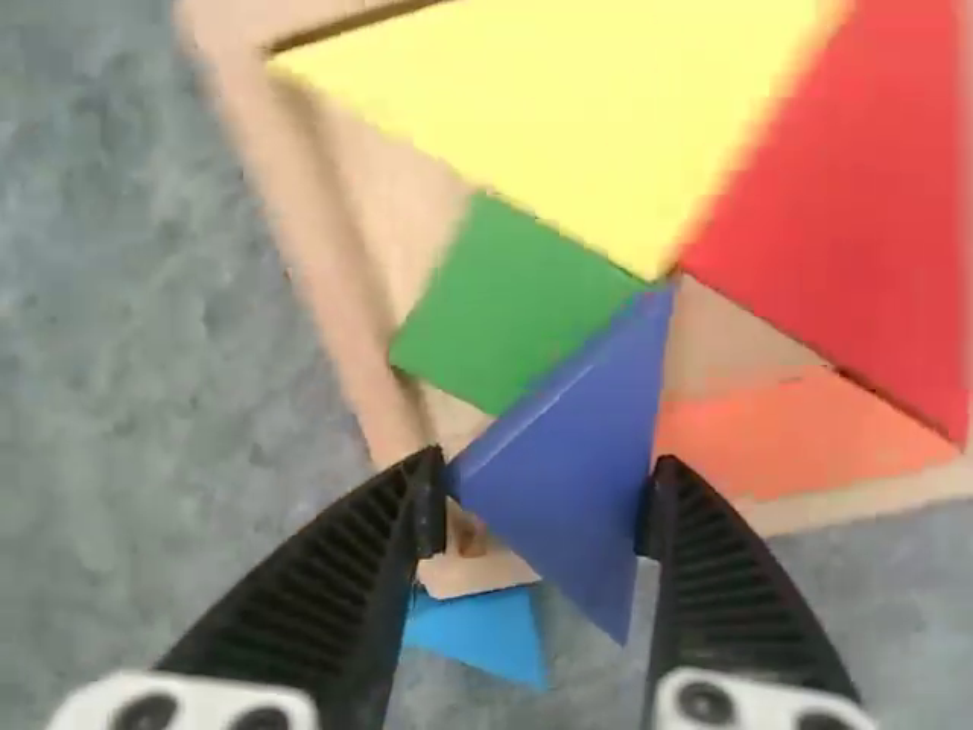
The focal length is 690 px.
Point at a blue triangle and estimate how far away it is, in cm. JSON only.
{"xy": [555, 475], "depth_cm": 12.2}
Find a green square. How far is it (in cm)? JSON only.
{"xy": [514, 297], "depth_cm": 12.4}
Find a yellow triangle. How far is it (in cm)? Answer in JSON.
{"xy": [605, 114], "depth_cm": 11.1}
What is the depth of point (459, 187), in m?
0.119
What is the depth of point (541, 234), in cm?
11.9
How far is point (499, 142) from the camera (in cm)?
11.3
